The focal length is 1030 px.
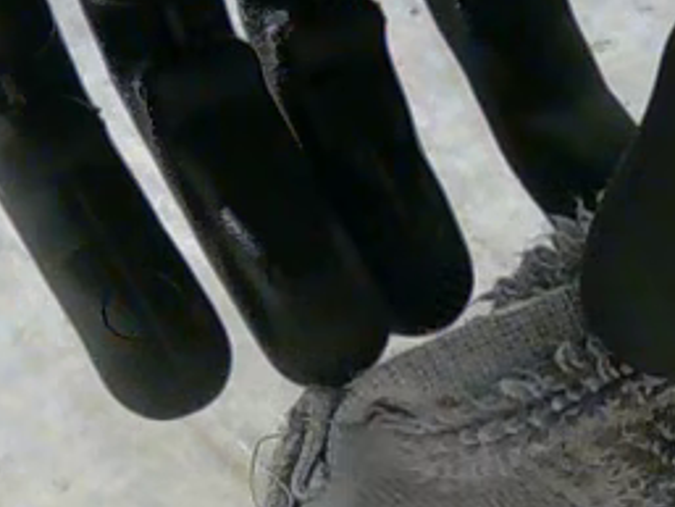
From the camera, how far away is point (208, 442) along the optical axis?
2.712 feet

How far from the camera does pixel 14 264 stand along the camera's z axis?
93.1 cm

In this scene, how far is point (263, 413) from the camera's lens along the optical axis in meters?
0.838

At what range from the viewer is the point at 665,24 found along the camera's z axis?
1060 millimetres
